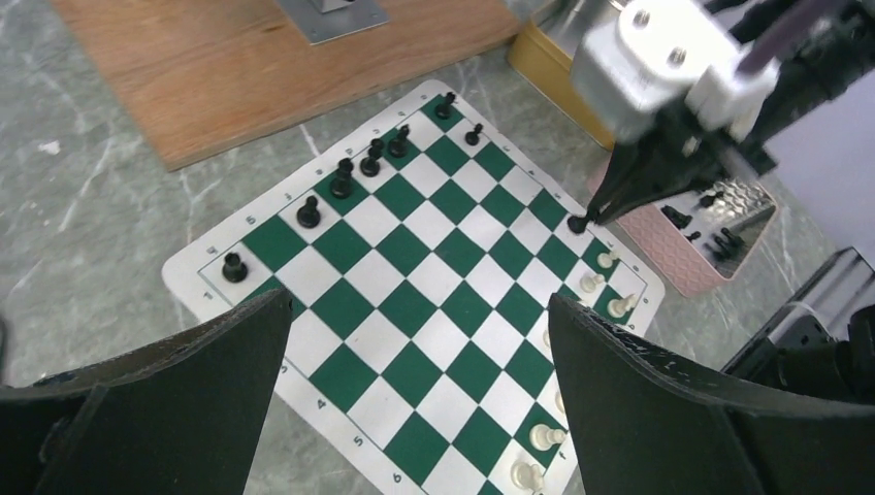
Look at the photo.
[request] Someone sees this photo directly on a screen. Which half, left or right, should they look at to find the black chessmen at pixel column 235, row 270?
[reply] left
[request] In the camera image, if the gripper moves a little to the right, is it moving toward or away from the black chessman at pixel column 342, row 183?
[reply] away from
[request] If a hand at the photo's centre reaches for the black chessmen, does it go left or right?
[reply] left
